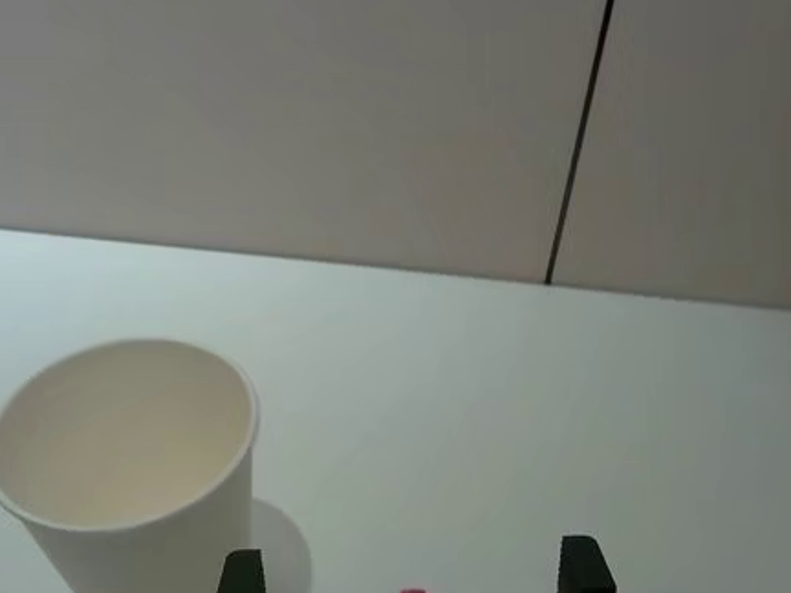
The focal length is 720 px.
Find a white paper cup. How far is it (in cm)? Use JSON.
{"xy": [119, 454], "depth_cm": 29.2}
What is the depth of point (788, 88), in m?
0.395
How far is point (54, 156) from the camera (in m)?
0.488
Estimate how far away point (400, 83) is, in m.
0.423
